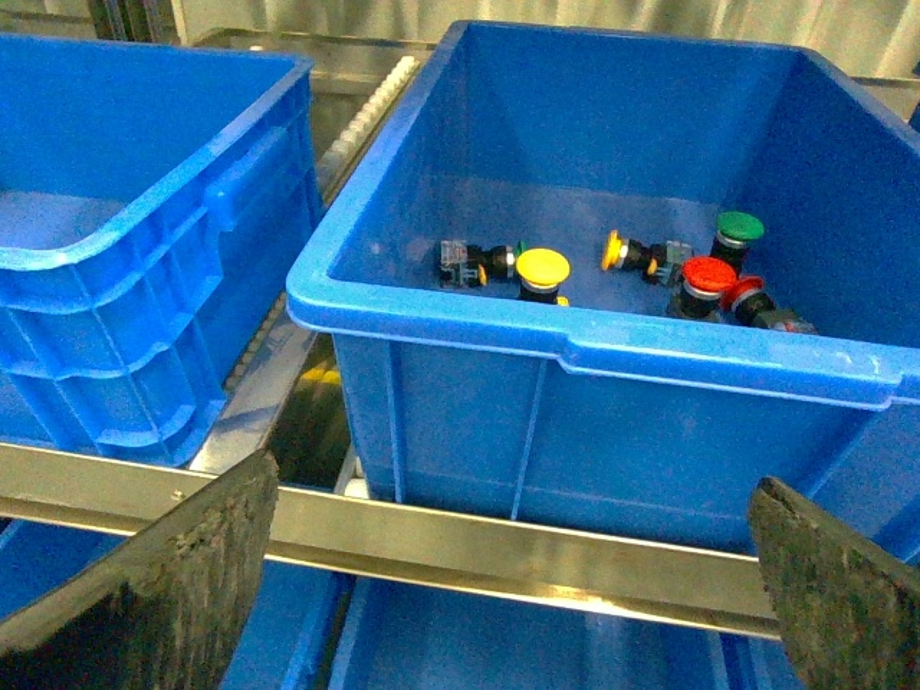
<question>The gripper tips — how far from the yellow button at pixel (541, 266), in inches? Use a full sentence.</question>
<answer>The distance from the fingertips to the yellow button at pixel (541, 266) is 13.6 in.</answer>
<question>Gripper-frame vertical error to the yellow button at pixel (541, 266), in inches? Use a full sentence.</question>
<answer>In gripper coordinates, the vertical correction needed to align with the yellow button at pixel (541, 266) is 3.5 in down.</answer>
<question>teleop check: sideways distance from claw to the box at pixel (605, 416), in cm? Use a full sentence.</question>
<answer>Seen from the wrist camera, the box at pixel (605, 416) is offset from the fingertips by 5.6 cm to the right.</answer>
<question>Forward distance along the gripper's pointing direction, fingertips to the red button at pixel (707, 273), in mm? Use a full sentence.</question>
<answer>Measured along the approach axis, the fingertips are short of the red button at pixel (707, 273) by 345 mm.</answer>
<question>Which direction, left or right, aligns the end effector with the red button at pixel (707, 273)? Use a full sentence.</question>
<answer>The red button at pixel (707, 273) is positioned to the gripper's right.</answer>
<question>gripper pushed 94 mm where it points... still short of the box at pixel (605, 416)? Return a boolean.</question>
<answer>True</answer>
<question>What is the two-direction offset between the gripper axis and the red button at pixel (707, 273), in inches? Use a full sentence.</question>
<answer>To line the gripper up with the red button at pixel (707, 273) in its own frame, it should move 7.4 in to the right and 4.0 in down.</answer>
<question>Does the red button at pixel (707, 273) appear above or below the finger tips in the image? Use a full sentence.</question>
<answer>In the image, the red button at pixel (707, 273) is above the finger tips.</answer>
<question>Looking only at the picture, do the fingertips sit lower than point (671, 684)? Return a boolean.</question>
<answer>False.</answer>
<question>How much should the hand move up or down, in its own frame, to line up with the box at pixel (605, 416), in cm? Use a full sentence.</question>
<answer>For the arm to point straight at the box at pixel (605, 416), its up/down shift in the end effector's frame is 8.0 cm down.</answer>
